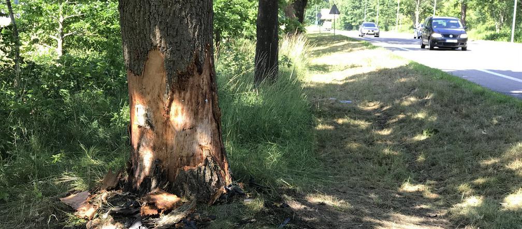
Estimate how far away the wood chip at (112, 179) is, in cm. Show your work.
Edges: (100, 190), (121, 171)
True size ≈ 22.7 cm
Apparent size = √((121 − 100)² + (190 − 171)²) = 28 px
Focal length ≈ 460 px
Depth = focal length × true size ÷ apparent size = 460 × 22.7 ÷ 28 = 372.9 cm
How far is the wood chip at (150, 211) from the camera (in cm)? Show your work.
Edges: (140, 211), (158, 211)
True size ≈ 13.6 cm
Apparent size = 158 − 140 = 18 px
Depth = focal length × true size ÷ apparent size = 460 × 13.6 ÷ 18 = 347.6 cm
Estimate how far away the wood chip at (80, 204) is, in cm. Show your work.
Edges: (61, 201), (89, 192)
True size ≈ 22.4 cm
Apparent size = √((89 − 61)² + (201 − 192)²) = 29 px
Depth = focal length × true size ÷ apparent size = 460 × 22.4 ÷ 29 = 355.3 cm
